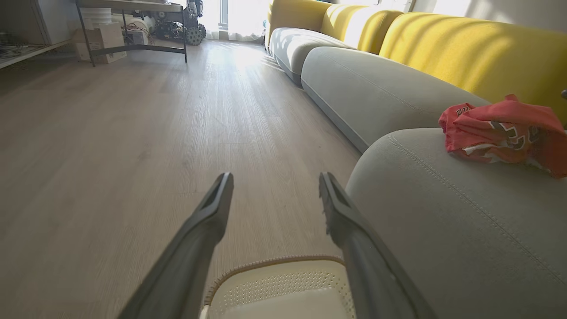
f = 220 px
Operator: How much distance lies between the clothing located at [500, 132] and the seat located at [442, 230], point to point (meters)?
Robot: Around 0.212 m.
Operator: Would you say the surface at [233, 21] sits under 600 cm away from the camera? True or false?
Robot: True.
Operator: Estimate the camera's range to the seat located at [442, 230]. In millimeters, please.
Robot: Around 392 mm.
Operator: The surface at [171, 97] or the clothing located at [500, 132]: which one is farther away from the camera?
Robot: The surface at [171, 97].
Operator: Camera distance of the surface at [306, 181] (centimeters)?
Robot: Around 88.1 cm.
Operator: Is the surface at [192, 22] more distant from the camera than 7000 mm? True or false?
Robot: False.
